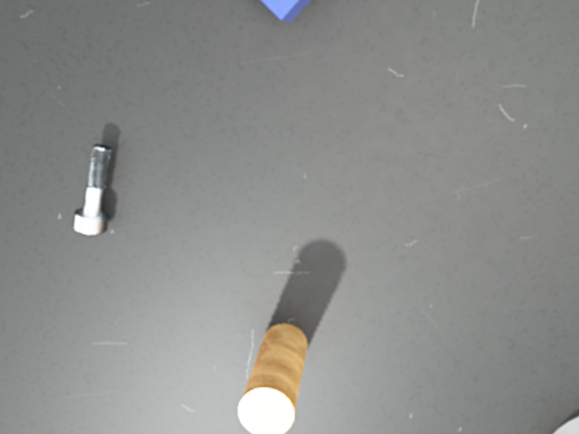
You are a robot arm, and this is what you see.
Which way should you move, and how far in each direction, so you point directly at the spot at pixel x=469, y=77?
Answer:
8.4 centimeters to the right; 0.1 centimeters up.
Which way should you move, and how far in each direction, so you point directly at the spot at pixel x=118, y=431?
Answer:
13.2 centimeters to the left; 23.2 centimeters down.
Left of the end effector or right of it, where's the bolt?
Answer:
Left.
